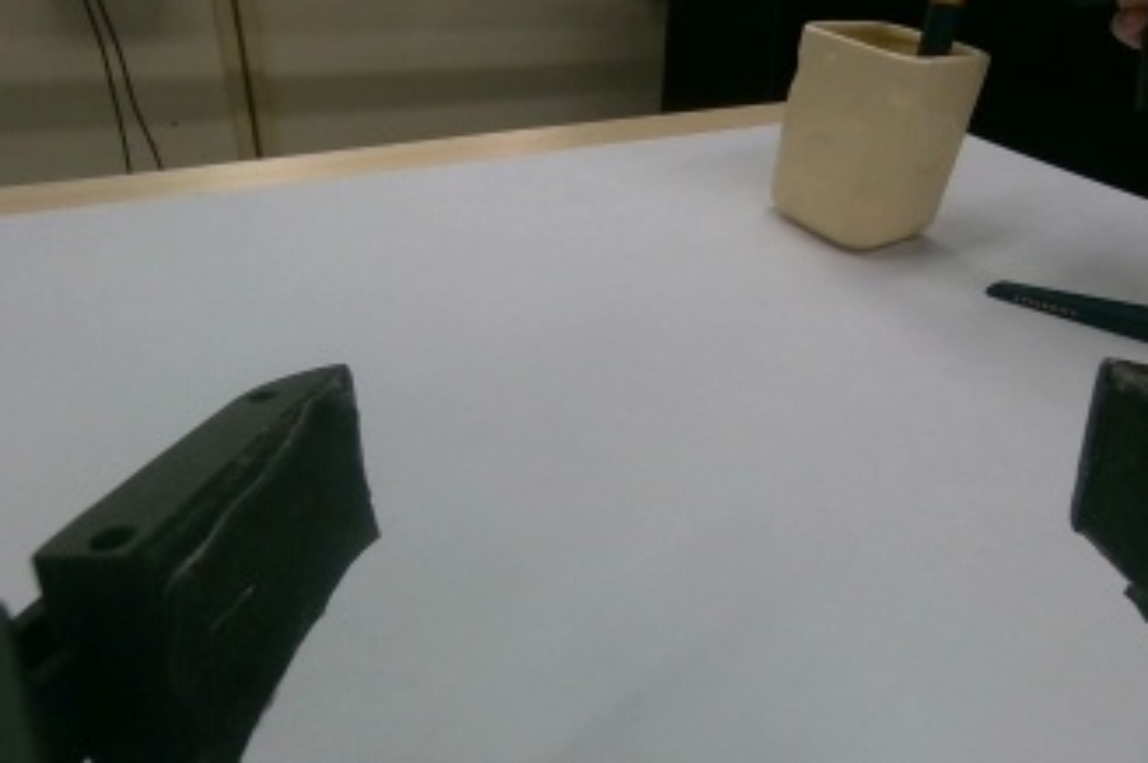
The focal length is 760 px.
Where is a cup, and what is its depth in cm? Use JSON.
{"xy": [876, 110], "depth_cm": 38.7}
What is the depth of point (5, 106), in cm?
116.1
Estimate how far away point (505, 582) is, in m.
0.215
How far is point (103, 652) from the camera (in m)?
0.058
